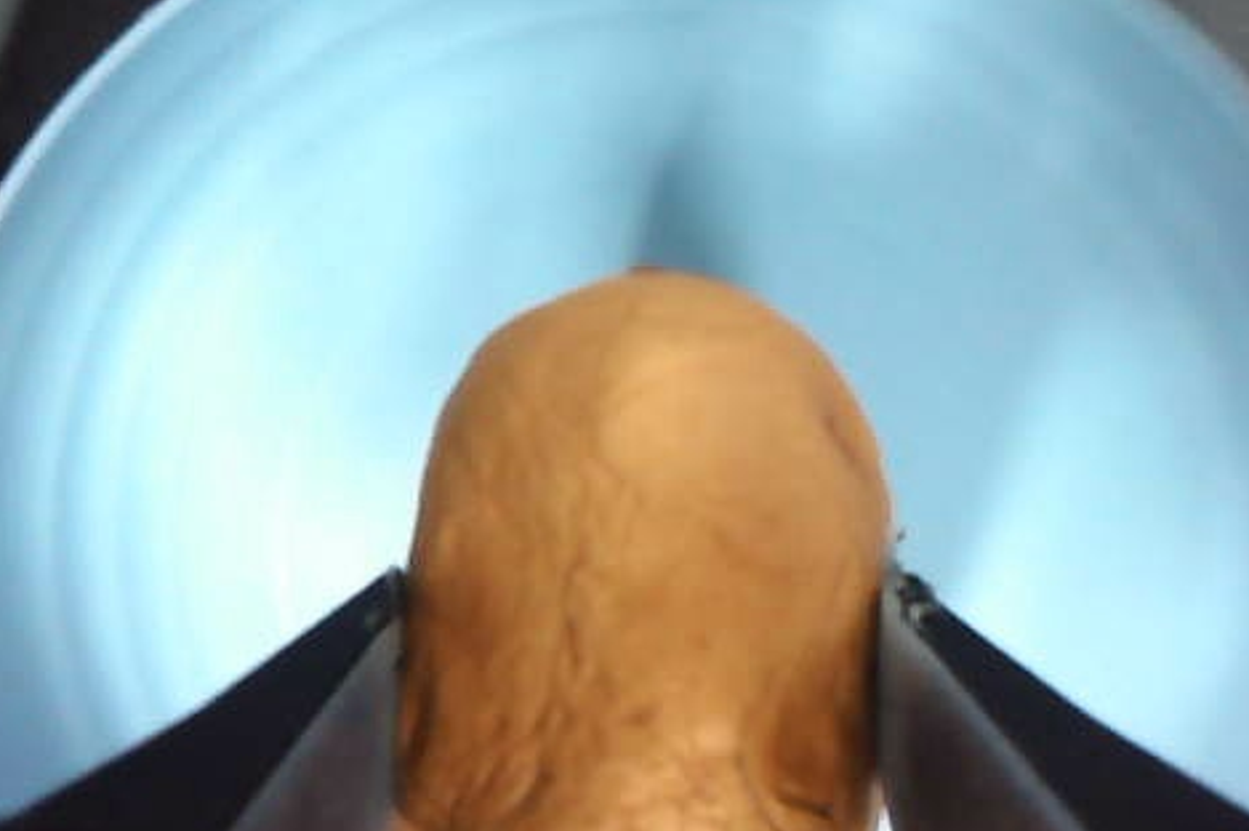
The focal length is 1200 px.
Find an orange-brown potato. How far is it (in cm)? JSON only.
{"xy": [653, 539], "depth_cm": 11.1}
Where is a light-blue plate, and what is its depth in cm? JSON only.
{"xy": [789, 67], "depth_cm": 16.4}
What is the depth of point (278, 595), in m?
0.18
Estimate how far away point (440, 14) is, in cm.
15.7
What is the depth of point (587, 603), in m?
0.11
